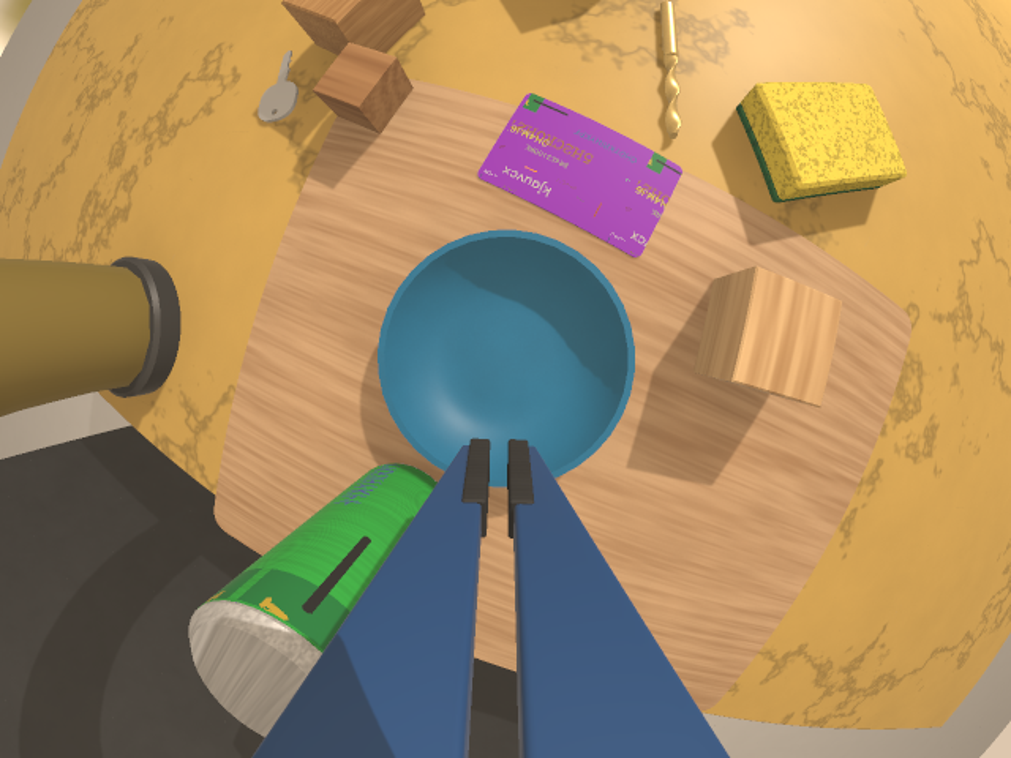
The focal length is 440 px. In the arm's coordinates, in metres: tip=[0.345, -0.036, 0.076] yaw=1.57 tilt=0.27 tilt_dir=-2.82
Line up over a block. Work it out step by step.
Block: pixel (770, 335)
Spot straight below the gripper: (515, 408)
Error right in the picture ≈ 0.099 m
Error up in the picture ≈ 0.037 m
Picture right, in the arm's axes = (cos(yaw), sin(yaw)) = (cos(1.57), sin(1.57)) = (0.001, 1.000)
Picture up, in the arm's axes = (-sin(yaw), cos(yaw)) = (-1.000, 0.001)
Move = error right * picture right + error up * picture up = 0.099 * (0.001, 1.000) + 0.037 * (-1.000, 0.001) = (-0.037, 0.099) m
New position = tip + move = (0.345, -0.036) + (-0.037, 0.099) = (0.308, 0.063) m
Length of the move = sqrt((-0.037)^2 + 0.099^2) = 0.106 m
Lined up already (within 0.02 m)? 0.106 >= 0.02, so no
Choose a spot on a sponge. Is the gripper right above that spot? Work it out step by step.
Sponge: pixel (819, 138)
Spot straight below the gripper: (515, 408)
Error right in the picture ≈ 0.146 m
Error up in the picture ≈ 0.137 m
Picture right, in the arm's axes = (cos(yaw), sin(yaw)) = (cos(1.57), sin(1.57)) = (0.001, 1.000)
Picture up, in the arm's axes = (-sin(yaw), cos(yaw)) = (-1.000, 0.001)
Move = error right * picture right + error up * picture up = 0.146 * (0.001, 1.000) + 0.137 * (-1.000, 0.001) = (-0.137, 0.146) m
New position = tip + move = (0.345, -0.036) + (-0.137, 0.146) = (0.208, 0.110) m
Length of the move = sqrt((-0.137)^2 + 0.146^2) = 0.200 m
Lined up (within 0.02 m)? 0.200 >= 0.02, so no
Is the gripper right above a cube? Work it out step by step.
Cube: pixel (356, 21)
Spot straight below the gripper: (515, 408)
Error right in the picture ≈ -0.078 m
Error up in the picture ≈ 0.187 m
Picture right, in the arm's axes = (cos(yaw), sin(yaw)) = (cos(1.57), sin(1.57)) = (0.001, 1.000)
Picture up, in the arm's axes = (-sin(yaw), cos(yaw)) = (-1.000, 0.001)
Move = error right * picture right + error up * picture up = -0.078 * (0.001, 1.000) + 0.187 * (-1.000, 0.001) = (-0.187, -0.078) m
New position = tip + move = (0.345, -0.036) + (-0.187, -0.078) = (0.158, -0.114) m
Length of the move = sqrt((-0.187)^2 + (-0.078)^2) = 0.203 m
Lined up (within 0.02 m)? 0.203 >= 0.02, so no
